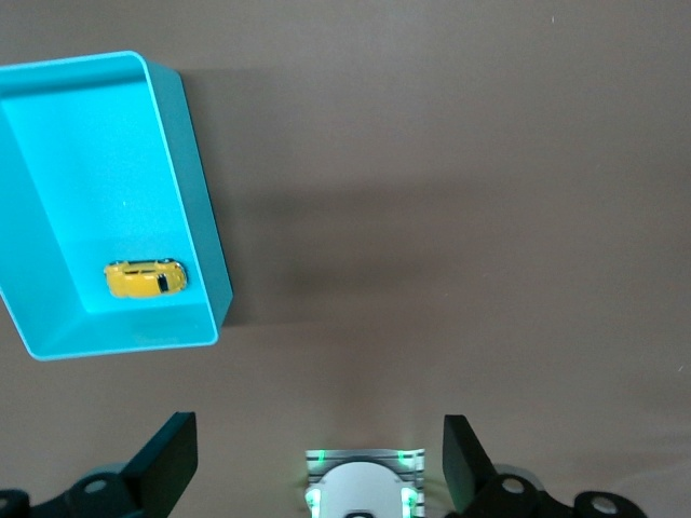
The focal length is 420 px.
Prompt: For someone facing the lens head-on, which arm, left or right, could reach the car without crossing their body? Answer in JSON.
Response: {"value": "right"}

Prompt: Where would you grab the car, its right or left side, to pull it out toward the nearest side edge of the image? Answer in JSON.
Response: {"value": "left"}

